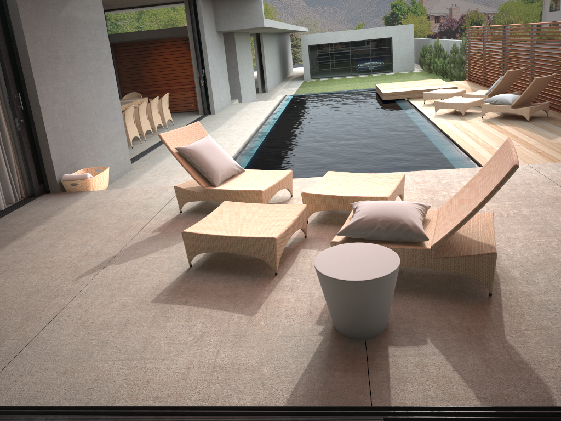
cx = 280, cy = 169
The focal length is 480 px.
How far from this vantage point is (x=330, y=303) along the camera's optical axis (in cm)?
265

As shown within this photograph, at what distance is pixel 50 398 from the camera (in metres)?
2.42

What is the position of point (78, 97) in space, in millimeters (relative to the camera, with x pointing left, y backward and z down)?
(2834, -6777, -1007)

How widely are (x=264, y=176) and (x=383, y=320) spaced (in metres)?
2.56

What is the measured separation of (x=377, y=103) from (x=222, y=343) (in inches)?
442

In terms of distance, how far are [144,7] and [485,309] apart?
13.9 meters

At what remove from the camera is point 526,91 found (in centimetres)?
895

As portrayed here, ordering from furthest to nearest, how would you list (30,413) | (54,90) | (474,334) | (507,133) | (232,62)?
(232,62)
(507,133)
(54,90)
(474,334)
(30,413)

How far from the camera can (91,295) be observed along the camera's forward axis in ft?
11.2

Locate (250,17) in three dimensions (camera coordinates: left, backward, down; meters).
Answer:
(0.91, -14.71, -4.62)

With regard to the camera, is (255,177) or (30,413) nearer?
(30,413)

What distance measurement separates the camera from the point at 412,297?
9.83 ft

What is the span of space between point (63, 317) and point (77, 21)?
504cm

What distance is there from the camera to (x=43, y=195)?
6.12 metres

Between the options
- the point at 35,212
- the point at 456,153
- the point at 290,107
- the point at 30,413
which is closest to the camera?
the point at 30,413

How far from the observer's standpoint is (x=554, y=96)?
9.82 m

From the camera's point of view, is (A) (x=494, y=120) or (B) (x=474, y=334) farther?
(A) (x=494, y=120)

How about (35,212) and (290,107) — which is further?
(290,107)

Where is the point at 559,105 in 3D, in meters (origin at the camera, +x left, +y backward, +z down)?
(-5.63, -9.77, -1.30)

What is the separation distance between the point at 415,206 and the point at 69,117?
504cm

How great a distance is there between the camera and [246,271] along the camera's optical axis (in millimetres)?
3565

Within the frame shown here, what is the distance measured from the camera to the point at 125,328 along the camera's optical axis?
297 cm

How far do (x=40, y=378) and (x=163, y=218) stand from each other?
2.37 meters
